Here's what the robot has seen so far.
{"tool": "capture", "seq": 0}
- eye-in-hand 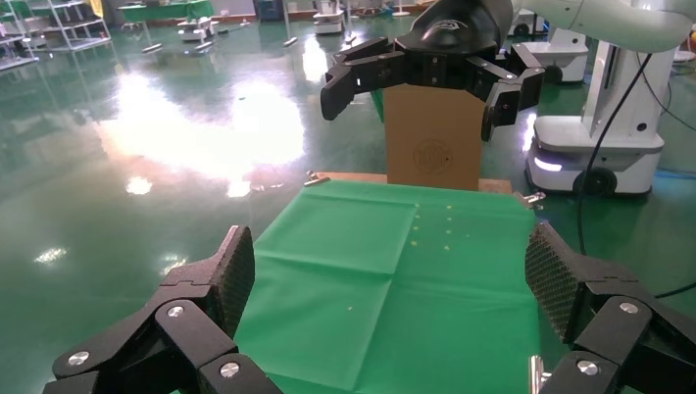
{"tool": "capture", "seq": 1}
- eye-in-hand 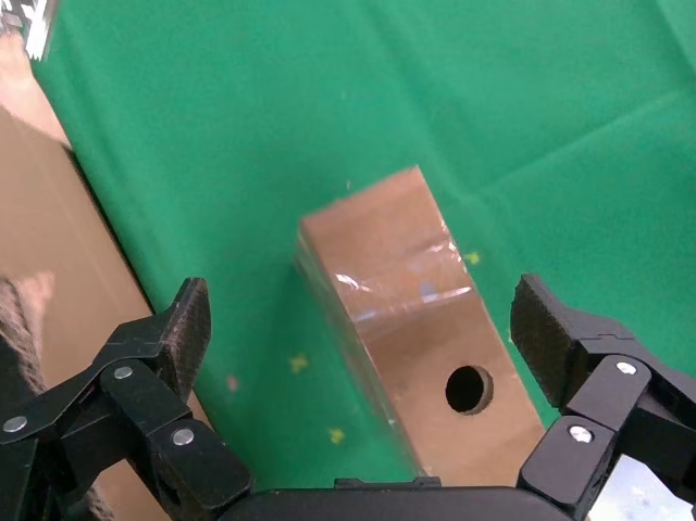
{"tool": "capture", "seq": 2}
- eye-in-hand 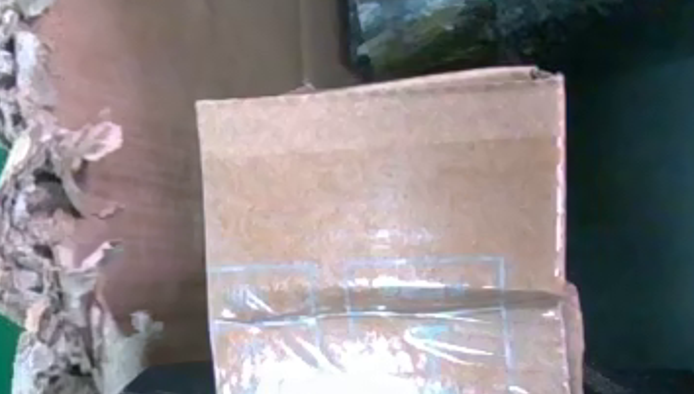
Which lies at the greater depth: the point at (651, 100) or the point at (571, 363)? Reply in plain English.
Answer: The point at (651, 100) sits farther back.
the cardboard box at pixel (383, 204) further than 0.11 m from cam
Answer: Yep
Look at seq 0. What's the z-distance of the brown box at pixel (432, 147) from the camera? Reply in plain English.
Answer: Its depth is about 1.64 m.
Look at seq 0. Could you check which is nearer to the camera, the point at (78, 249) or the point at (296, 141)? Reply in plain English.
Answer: I'd say the point at (78, 249).
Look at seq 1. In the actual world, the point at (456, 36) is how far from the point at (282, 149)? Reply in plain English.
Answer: My estimate is 0.18 m.
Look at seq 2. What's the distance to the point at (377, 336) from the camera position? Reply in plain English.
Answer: Maybe 0.13 m.
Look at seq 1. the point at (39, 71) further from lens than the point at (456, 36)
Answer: Nope
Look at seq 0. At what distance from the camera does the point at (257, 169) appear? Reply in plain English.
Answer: I'd say 2.68 m.
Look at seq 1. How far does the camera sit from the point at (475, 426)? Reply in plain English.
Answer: I'd say 0.17 m.
